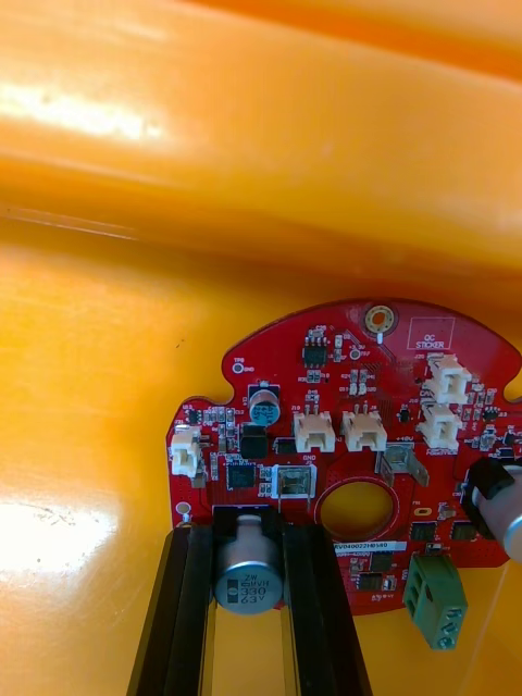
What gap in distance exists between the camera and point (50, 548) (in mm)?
112

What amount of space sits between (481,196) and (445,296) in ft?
0.081

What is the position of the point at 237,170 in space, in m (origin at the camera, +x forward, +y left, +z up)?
(0.097, 0.003, 0.038)

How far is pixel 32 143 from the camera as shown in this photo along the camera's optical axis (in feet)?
0.305

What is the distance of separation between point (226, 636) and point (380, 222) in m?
0.122

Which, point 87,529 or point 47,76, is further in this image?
point 87,529

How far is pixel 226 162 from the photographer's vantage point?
3.79 inches

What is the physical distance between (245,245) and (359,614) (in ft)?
0.352

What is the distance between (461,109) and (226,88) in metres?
0.054

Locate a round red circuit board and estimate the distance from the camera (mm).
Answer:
[349, 436], 96 mm

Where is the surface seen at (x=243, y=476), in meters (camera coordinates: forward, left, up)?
(0.104, 0.002, -0.034)

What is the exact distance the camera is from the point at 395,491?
109 mm

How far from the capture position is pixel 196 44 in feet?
0.298

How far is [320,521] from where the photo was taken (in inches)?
4.33

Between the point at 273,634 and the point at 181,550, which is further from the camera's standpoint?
the point at 273,634

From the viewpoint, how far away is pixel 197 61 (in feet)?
0.300

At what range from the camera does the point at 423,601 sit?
11.0 cm
